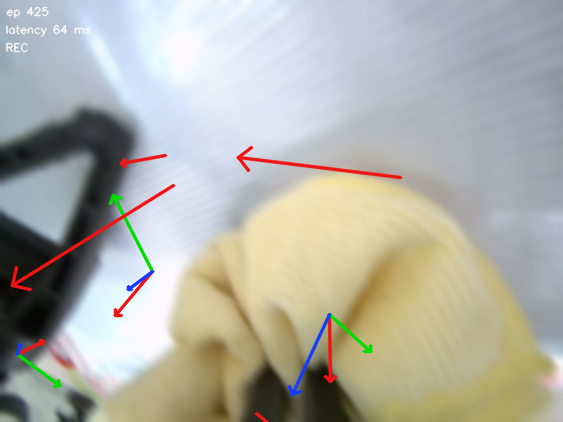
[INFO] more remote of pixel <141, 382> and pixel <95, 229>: Pixel <95, 229>
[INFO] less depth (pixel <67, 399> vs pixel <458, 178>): Pixel <458, 178>
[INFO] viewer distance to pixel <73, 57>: 9.5 cm
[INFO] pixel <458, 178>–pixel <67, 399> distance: 62.1 cm
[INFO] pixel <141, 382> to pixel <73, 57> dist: 11.3 cm
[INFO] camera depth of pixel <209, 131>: 8.4 cm
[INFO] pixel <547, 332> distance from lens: 6.8 cm
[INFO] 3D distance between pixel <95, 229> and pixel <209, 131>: 5.4 cm
